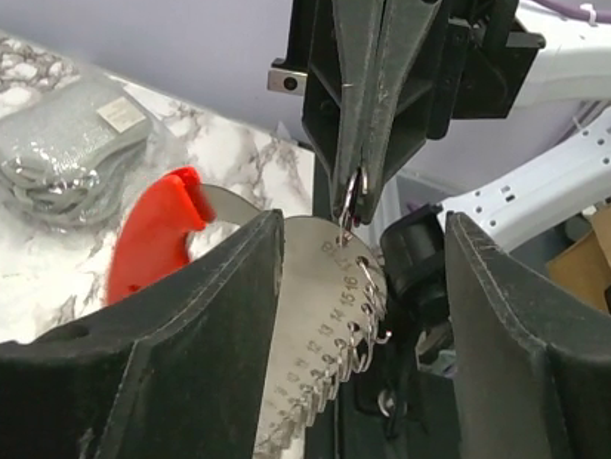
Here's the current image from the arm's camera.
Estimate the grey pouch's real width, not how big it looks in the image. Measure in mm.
146
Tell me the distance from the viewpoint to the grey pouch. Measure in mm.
499
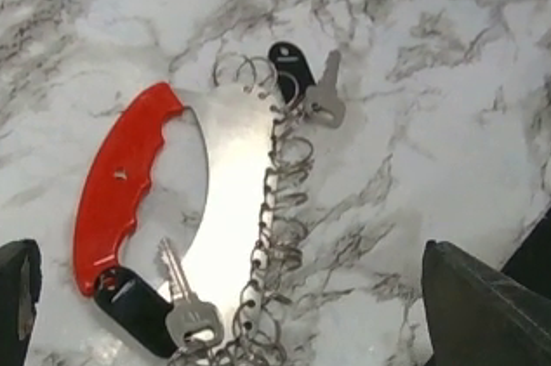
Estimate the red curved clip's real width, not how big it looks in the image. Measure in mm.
29
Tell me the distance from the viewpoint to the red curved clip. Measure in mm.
318
